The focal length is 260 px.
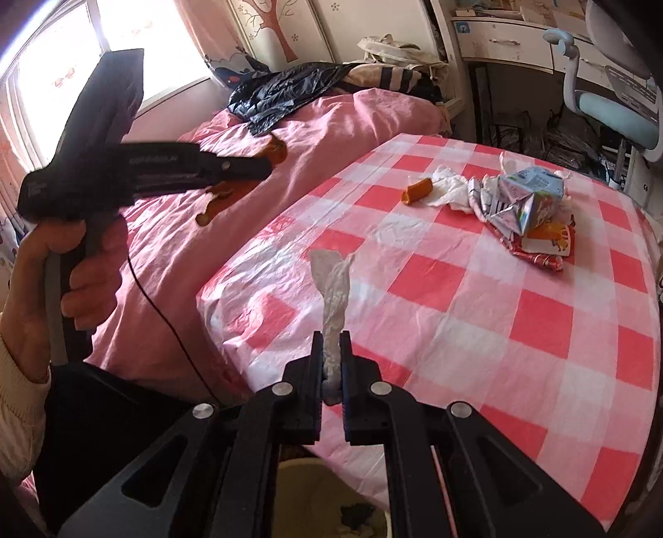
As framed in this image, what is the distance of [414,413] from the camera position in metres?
0.064

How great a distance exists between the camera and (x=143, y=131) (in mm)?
940

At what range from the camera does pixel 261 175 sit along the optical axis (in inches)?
6.53

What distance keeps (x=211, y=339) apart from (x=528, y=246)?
0.345 metres

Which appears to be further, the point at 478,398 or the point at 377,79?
the point at 377,79

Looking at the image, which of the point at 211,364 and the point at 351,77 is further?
the point at 351,77

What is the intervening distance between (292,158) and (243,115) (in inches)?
32.80

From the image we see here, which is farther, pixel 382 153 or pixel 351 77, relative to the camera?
pixel 351 77

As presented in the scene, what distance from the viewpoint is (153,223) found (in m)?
0.432

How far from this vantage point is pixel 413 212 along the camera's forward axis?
0.925ft

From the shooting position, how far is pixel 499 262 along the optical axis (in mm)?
201

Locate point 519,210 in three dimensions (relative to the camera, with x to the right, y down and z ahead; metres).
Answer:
(0.164, -0.060, 0.172)

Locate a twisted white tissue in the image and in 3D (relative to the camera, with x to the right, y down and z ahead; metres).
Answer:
(336, 284), at (0.003, 0.004, 0.138)

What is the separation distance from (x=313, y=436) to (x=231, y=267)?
0.264 metres

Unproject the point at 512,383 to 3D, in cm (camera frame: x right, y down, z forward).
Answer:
(12.3, 7.2, 13.0)

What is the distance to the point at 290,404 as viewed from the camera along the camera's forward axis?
0.242ft

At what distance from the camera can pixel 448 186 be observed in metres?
0.287

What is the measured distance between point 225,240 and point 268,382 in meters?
0.223
